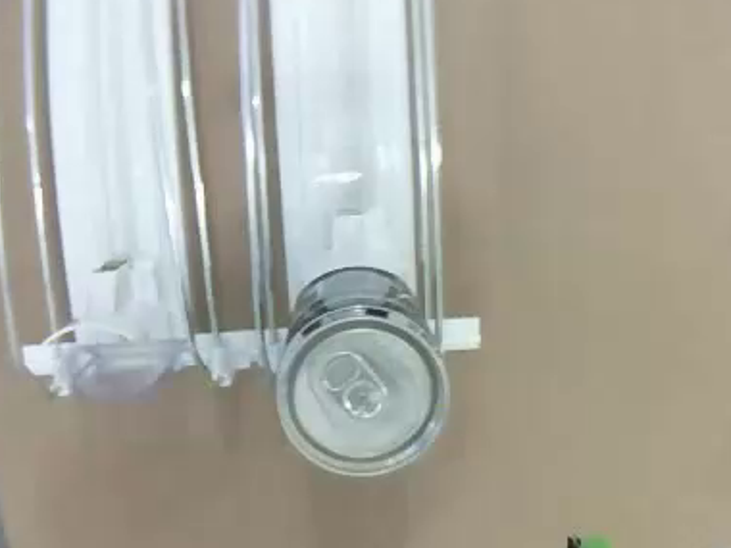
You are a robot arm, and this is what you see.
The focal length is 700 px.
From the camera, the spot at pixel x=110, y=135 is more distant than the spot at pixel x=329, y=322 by 11.7 cm.
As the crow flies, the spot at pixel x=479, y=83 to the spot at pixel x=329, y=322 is 18.4 cm.
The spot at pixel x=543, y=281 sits 36.4 cm from the camera.
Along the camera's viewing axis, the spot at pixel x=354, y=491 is 38.2 cm out.
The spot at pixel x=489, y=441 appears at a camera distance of 38.0 cm.
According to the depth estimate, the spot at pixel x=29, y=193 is 33.9 cm from the camera.
